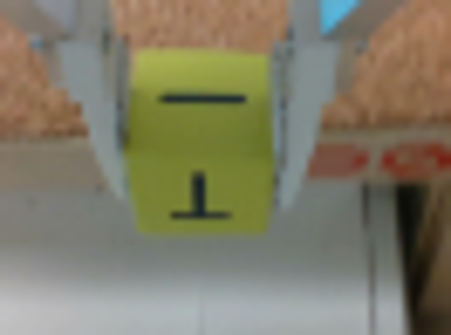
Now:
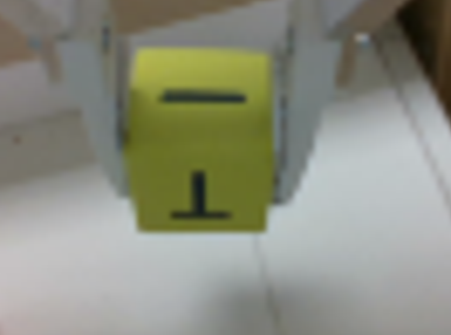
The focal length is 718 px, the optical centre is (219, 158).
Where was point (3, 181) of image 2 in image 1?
[12, 241]
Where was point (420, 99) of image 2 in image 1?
[386, 270]
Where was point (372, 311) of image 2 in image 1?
out of view
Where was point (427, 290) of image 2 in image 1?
out of view
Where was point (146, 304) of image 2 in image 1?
out of view
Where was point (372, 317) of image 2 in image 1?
out of view
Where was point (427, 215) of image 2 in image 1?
out of view
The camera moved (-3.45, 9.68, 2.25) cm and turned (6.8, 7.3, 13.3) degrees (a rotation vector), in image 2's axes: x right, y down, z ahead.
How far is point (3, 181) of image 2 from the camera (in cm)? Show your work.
Match in image 1: (12, 241)
Lens distortion: small
With the camera's turn undone = (12, 241) rotated by (-6.8, -7.3, -13.3) degrees = (-60, 394)
Disparity in y = 394 - 181 = 213 px
Pixels from centre = 394 - 158 = 236 px
Depth = (focal length * move down - pixels from centre * move ahead) / disparity = (718 * 9.68 - 236 * 2.25) / 213 = (6950.24 - 531) / 213 = 6419.24 / 213 = 30.1 cm
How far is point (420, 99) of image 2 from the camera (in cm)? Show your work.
Match in image 1: (386, 270)
Lens distortion: small
With the camera's turn undone = (386, 270) rotated by (-6.8, -7.3, -13.3) degrees = (326, 324)
Disparity in y = 324 - 99 = 225 px
Pixels from centre = 324 - 158 = 166 px
Depth = (focal length * move down - pixels from centre * move ahead) / disparity = (718 * 9.68 - 166 * 2.25) / 225 = (6950.24 - 373.5) / 225 = 6576.74 / 225 = 29.2 cm
